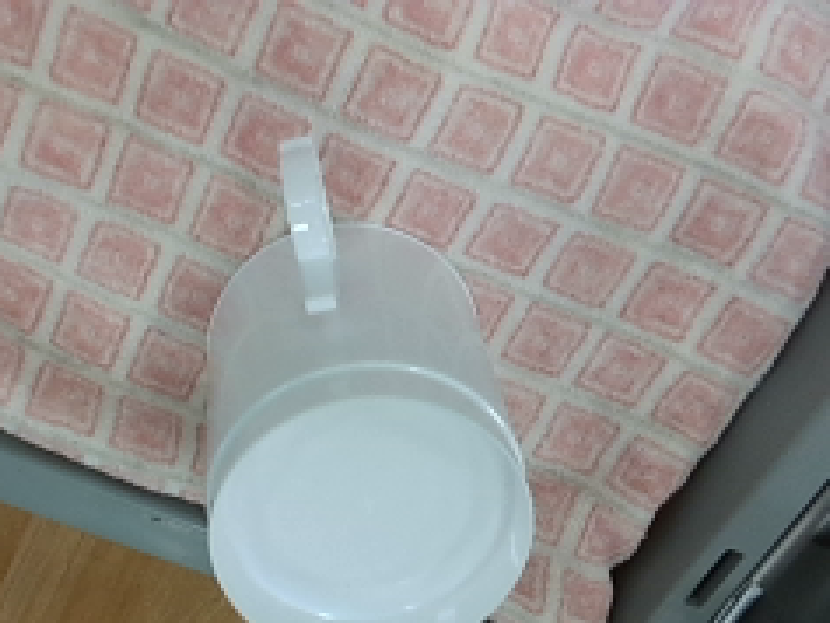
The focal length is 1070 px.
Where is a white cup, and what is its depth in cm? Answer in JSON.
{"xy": [372, 516], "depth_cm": 21.8}
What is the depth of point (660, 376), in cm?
28.4
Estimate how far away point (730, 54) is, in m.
0.253
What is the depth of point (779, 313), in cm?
27.3
